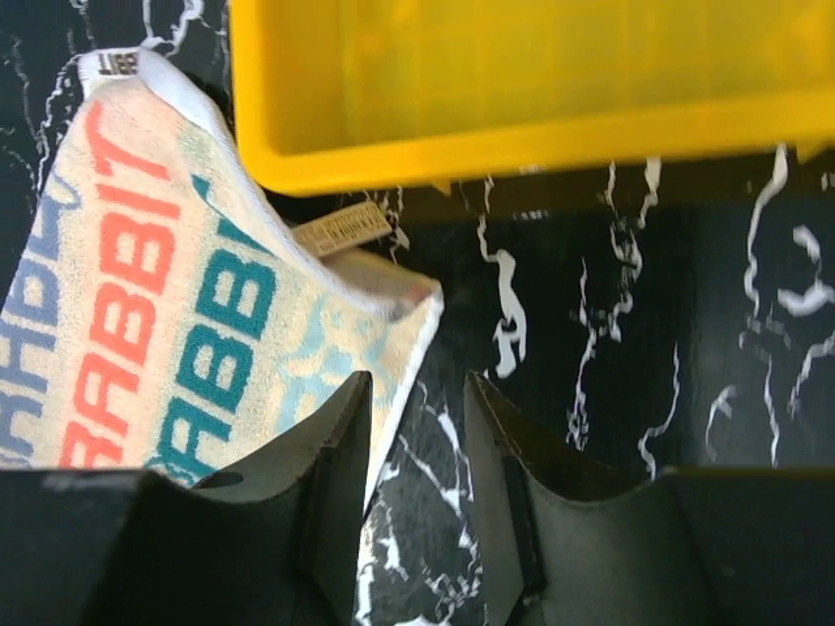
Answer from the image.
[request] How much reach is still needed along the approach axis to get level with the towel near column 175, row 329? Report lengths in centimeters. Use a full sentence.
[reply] The fingertips would draw even with the towel near column 175, row 329 after a forward move of 8.3 cm.
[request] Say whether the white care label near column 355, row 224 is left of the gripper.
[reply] yes
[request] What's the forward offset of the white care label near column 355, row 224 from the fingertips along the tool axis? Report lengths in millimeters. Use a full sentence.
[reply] Only counting the approach direction, the white care label near column 355, row 224 is forward of the fingertip plane by 83 mm.
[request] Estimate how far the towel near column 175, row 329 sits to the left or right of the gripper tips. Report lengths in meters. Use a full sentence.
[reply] The lateral move that lines the hand up with the towel near column 175, row 329 is 0.125 m left.
